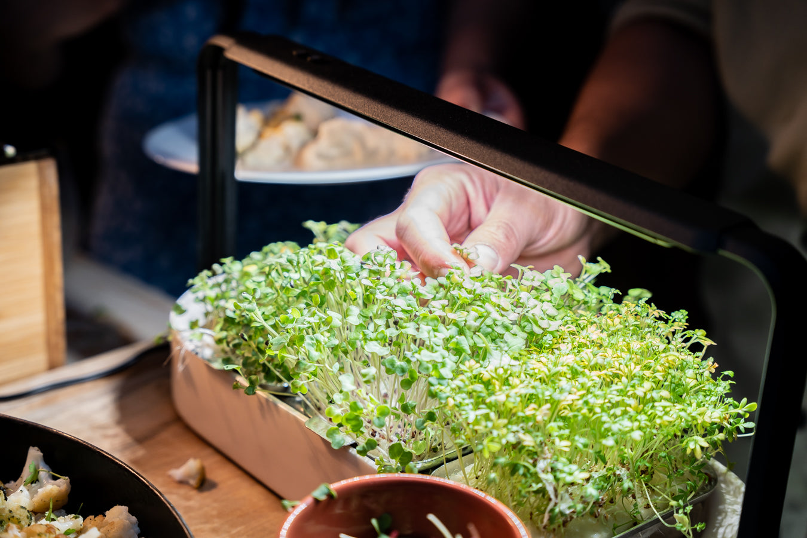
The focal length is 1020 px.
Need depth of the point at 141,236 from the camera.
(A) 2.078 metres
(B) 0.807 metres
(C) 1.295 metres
(C)
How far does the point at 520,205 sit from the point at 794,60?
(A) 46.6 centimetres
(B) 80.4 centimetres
(A)
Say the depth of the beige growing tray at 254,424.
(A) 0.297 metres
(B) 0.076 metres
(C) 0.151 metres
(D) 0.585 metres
(D)
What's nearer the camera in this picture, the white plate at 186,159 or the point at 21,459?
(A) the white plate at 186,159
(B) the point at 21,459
(B)
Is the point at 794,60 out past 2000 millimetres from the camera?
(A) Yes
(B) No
(B)
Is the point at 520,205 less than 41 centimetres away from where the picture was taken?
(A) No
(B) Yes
(A)
